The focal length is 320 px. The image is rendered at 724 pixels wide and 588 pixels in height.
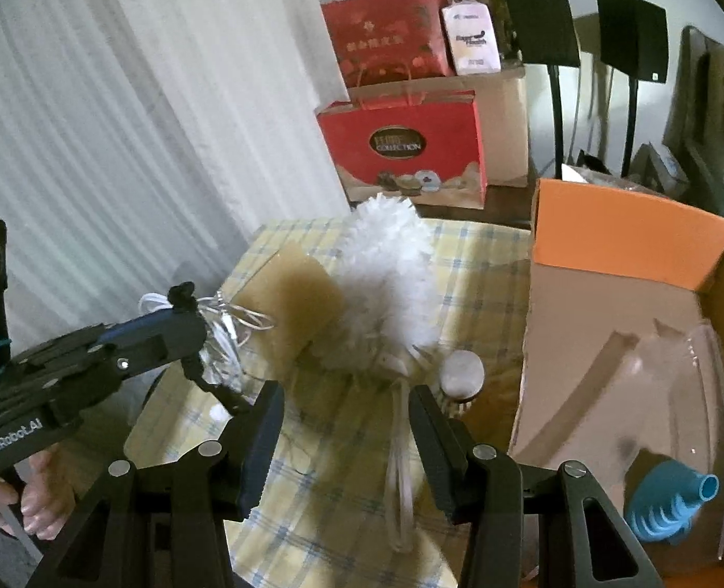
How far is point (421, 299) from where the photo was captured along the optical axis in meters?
0.242

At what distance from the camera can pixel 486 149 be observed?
1.949ft

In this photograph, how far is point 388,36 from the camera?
1.538ft

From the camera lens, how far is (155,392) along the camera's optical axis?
0.318 m

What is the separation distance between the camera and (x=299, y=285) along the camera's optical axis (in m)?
0.217

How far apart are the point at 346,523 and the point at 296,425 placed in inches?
3.67

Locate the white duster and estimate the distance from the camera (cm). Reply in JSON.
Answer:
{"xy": [384, 273], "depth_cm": 25.9}

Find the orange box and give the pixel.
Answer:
(627, 232)

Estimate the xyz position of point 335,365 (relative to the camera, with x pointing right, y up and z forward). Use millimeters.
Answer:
(-19, -53, 234)

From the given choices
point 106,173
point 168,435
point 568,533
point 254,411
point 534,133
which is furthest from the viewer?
point 534,133

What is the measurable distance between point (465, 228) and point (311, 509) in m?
0.315

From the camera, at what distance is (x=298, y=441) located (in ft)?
0.781

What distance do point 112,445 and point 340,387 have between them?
1.711 ft

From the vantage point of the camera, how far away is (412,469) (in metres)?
0.202

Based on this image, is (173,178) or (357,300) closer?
(357,300)

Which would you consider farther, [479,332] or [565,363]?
[479,332]

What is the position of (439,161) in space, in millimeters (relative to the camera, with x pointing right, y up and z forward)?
(153, 259, 577)

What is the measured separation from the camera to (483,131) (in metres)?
0.564

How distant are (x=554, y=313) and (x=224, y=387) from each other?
0.853 ft
